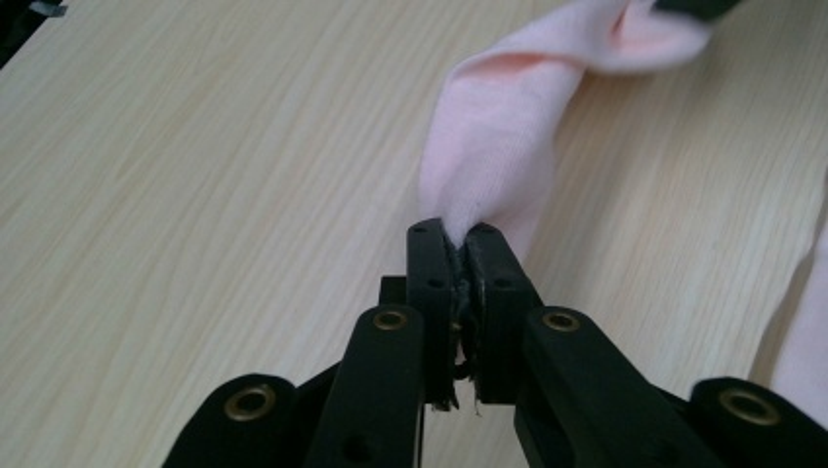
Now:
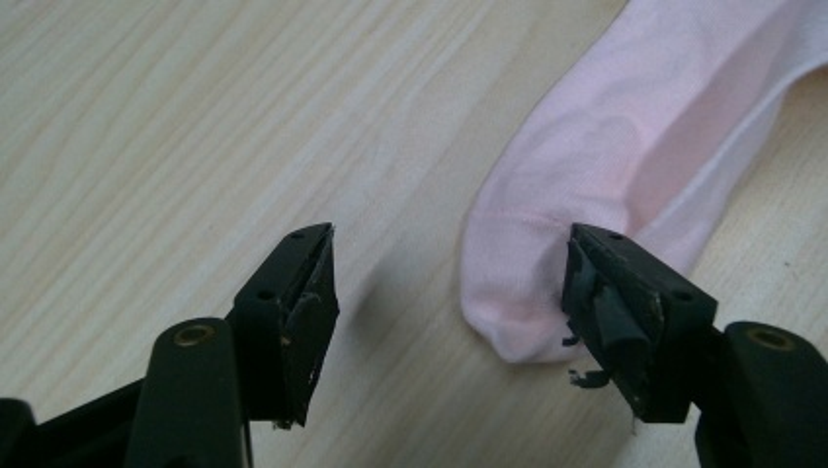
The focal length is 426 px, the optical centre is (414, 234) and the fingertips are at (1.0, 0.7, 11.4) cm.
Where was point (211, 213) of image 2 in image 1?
[294, 298]
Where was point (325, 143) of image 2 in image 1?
[367, 230]
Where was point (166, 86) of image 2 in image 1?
[240, 212]
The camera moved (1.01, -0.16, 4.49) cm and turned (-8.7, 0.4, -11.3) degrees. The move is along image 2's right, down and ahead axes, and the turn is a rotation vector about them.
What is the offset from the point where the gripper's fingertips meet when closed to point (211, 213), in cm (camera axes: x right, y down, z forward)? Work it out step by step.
In image 1: (294, 298)
Lens distortion: small
Corrected for the turn = (294, 298) rotated by (8.7, -0.4, 11.3) degrees = (288, 208)
Parallax in x = 288 - 211 = 77 px
Pixels from centre = 288 - 414 = -126 px
Depth = (focal length * move right - pixels from centre * move ahead) / parallax = (426 * 1.01 - (-126) * 4.49) / 77 = (430.26 - (-565.74)) / 77 = 996 / 77 = 12.9 cm
Right of the camera = (x - centre x) * depth / focal length = (211 - 414) * 12.9 / 426 = -6.1 cm
Down from the camera = (y - centre y) * depth / focal length = (213 - 234) * 12.9 / 426 = -0.6 cm
From the fingertips = (right, down, depth) - fingertips = (-6.1, -0.6, 12.9) - (1.0, 0.7, 11.4) = (-7.1, -1.3, 1.5) cm
Would the fingertips close on that exact spot? no
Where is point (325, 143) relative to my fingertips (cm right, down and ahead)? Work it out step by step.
In image 1: (367, 230)
Lens distortion: small
Corrected for the turn = (367, 230) rotated by (8.7, -0.4, 11.3) degrees = (371, 155)
Parallax in x = 371 - 325 = 46 px
Pixels from centre = 371 - 414 = -43 px
Depth = (focal length * move right - pixels from centre * move ahead) / parallax = (426 * 1.01 - (-43) * 4.49) / 46 = (430.26 - (-193.07)) / 46 = 623.33 / 46 = 13.6 cm
Right of the camera = (x - centre x) * depth / focal length = (325 - 414) * 13.6 / 426 = -2.8 cm
Down from the camera = (y - centre y) * depth / focal length = (143 - 234) * 13.6 / 426 = -2.9 cm
From the fingertips = (right, down, depth) - fingertips = (-2.8, -2.9, 13.6) - (1.0, 0.7, 11.4) = (-3.8, -3.6, 2.2) cm
Would the fingertips close on that exact spot? no
